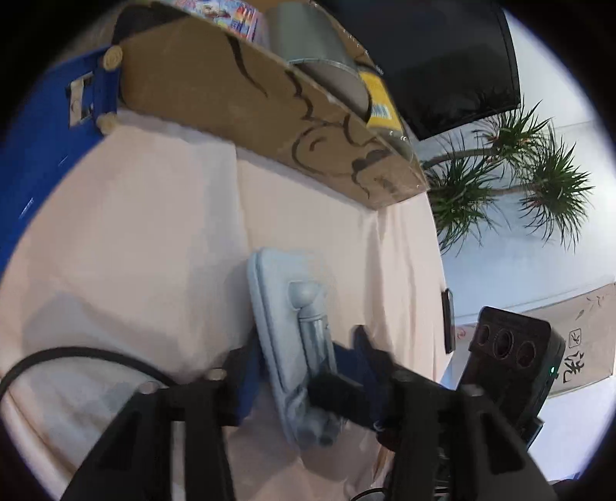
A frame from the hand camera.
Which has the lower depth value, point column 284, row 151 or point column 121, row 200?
point column 121, row 200
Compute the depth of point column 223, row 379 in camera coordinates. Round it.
roughly 8cm
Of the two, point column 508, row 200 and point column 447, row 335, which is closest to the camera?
point column 447, row 335
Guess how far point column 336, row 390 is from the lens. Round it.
roughly 11cm
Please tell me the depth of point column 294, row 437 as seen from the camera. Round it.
roughly 10cm
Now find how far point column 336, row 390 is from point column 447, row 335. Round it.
roughly 50cm
